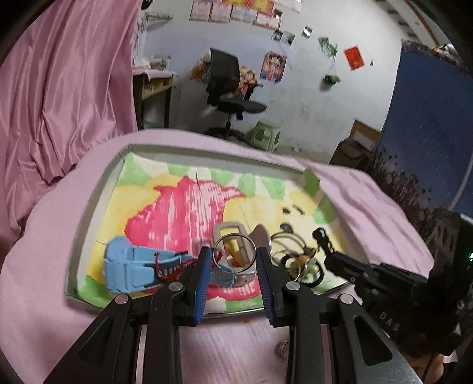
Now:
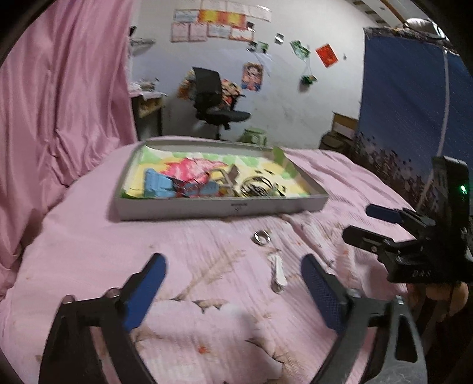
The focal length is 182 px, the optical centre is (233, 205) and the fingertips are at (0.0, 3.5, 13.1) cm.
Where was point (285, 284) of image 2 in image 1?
out of view
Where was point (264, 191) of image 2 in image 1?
[298, 265]
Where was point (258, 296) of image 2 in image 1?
out of view
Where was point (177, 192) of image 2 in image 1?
[164, 283]
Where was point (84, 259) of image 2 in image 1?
out of view
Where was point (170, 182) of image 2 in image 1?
[149, 274]
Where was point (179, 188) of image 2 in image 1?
[166, 278]
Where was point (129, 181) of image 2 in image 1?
[95, 227]
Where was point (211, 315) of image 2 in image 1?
out of view
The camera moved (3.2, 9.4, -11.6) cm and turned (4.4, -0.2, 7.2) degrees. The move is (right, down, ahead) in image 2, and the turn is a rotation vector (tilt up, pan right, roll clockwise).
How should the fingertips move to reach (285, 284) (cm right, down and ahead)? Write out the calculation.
Same point in image 1: out of view, so can't triangulate
Depth by eye ~ 16.8 cm
Right of the camera ~ 5.3 cm
Down from the camera ~ 8.0 cm
Offset = (right, down, depth) - fingertips = (5.3, 8.0, 16.8) - (0.0, 3.5, 13.1) = (5.3, 4.5, 3.7) cm
Between the fingers? no
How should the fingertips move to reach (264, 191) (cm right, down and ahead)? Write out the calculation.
Same point in image 1: (298, 265)
Lens distortion: small
Corrected for the turn = (298, 265) rotated by (-4.4, 0.2, -7.2) degrees = (309, 272)
Shift in y = 272 - 191 = 81 px
Pixels from centre = 272 - 205 = 67 px
Depth = (focal length * move down - pixels from centre * move ahead) / shift = (182 * 9.4 - 67 * (-11.6)) / 81 = (1710.8 - (-777.2)) / 81 = 2488 / 81 = 30.7 cm
Right of the camera = (x - centre x) * depth / focal length = (264 - 233) * 30.7 / 182 = 5.2 cm
Down from the camera = (y - centre y) * depth / focal length = (191 - 205) * 30.7 / 182 = -2.4 cm
Offset = (right, down, depth) - fingertips = (5.2, -2.4, 30.7) - (0.0, 3.5, 13.1) = (5.2, -5.9, 17.6) cm
Between the fingers? no
